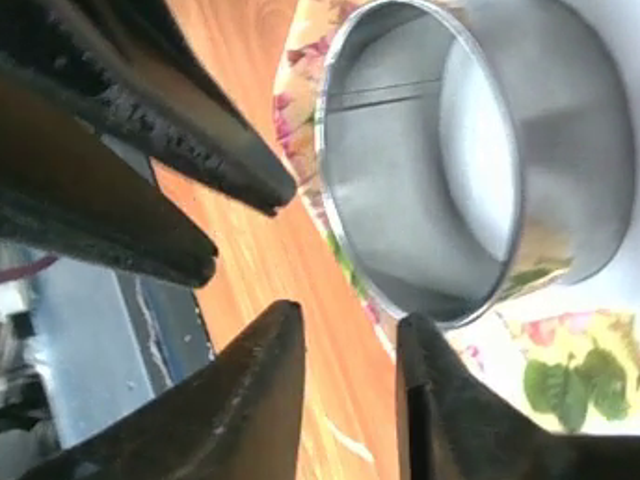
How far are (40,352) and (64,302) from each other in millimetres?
215

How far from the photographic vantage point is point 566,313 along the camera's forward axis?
18.1 cm

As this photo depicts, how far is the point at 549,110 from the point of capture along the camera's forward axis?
0.139 m

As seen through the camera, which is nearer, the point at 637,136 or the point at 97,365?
the point at 637,136

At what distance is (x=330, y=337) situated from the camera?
0.297 m

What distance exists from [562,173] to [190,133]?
0.065 m

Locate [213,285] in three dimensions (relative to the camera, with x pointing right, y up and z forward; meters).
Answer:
(-0.051, -0.022, 0.394)

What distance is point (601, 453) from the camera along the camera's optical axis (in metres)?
0.035

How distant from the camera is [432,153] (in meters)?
0.206

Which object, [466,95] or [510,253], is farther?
[466,95]

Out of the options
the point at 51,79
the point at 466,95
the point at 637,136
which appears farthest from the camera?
the point at 466,95

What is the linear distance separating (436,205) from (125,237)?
0.102 meters

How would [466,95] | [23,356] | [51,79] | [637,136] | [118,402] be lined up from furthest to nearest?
[23,356], [118,402], [466,95], [637,136], [51,79]

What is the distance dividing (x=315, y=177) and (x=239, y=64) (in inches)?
3.06

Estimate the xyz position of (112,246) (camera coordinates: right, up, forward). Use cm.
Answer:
(-3.1, -0.1, 12.2)

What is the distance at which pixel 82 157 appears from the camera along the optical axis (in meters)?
0.117

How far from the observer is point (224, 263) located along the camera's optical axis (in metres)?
0.374

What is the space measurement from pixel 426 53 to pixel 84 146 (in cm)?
9.7

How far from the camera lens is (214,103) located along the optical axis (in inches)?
5.58

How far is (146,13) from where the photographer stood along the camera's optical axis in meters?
0.137

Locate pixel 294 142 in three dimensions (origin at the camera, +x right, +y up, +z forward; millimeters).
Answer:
(-8, 32, 261)

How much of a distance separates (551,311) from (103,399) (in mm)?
548

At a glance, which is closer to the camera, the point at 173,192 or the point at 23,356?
the point at 173,192
